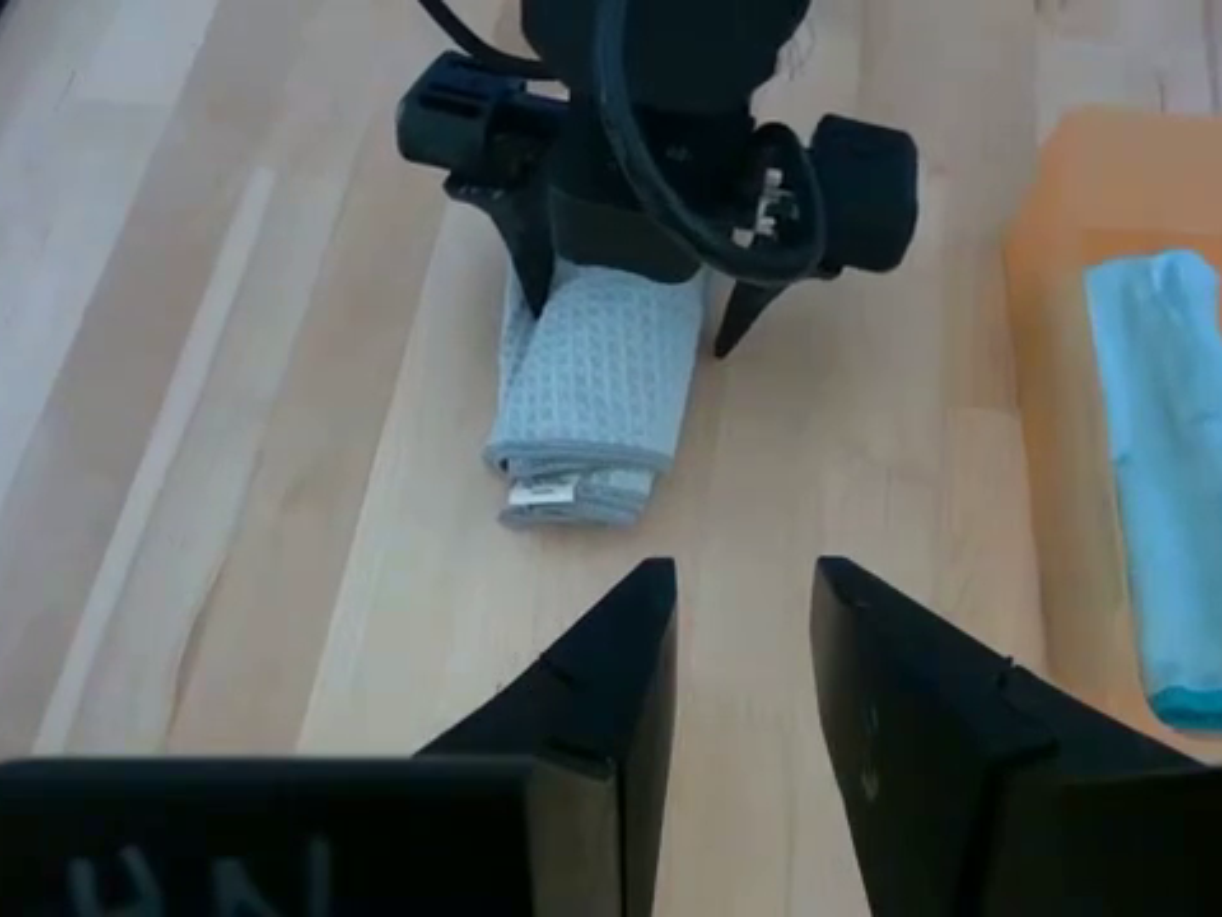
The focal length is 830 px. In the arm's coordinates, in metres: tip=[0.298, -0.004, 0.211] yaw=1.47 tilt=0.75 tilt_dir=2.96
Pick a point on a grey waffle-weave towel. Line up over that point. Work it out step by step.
Grey waffle-weave towel: at (594, 360)
Spot straight below the gripper: (647, 742)
Error right in the image ≈ -0.024 m
Error up in the image ≈ 0.140 m
Image right, in the arm's axes = (cos(yaw), sin(yaw)) = (cos(1.47), sin(1.47)) = (0.101, 0.995)
Image up, in the arm's axes = (-sin(yaw), cos(yaw)) = (-0.995, 0.101)
Move = error right × image right + error up × image up = -0.024 × (0.101, 0.995) + 0.140 × (-0.995, 0.101) = (-0.142, -0.010) m
Goal = tip + move = (0.298, -0.004) + (-0.142, -0.010) = (0.156, -0.014) m
Distance to move = √((-0.142)² + (-0.010)²) = 0.142 m
Lined up before moving (within 0.02 m)? 0.142 ≥ 0.02, so no
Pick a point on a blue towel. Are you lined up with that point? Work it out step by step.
Blue towel: at (1205, 510)
Spot straight below the gripper: (647, 742)
Error right in the image ≈ 0.220 m
Error up in the image ≈ 0.085 m
Image right, in the arm's axes = (cos(yaw), sin(yaw)) = (cos(1.47), sin(1.47)) = (0.101, 0.995)
Image up, in the arm's axes = (-sin(yaw), cos(yaw)) = (-0.995, 0.101)
Move = error right × image right + error up × image up = 0.220 × (0.101, 0.995) + 0.085 × (-0.995, 0.101) = (-0.062, 0.227) m
Goal = tip + move = (0.298, -0.004) + (-0.062, 0.227) = (0.236, 0.223) m
Distance to move = √((-0.062)² + 0.227²) = 0.235 m
Lined up (within 0.02 m)? 0.235 ≥ 0.02, so no
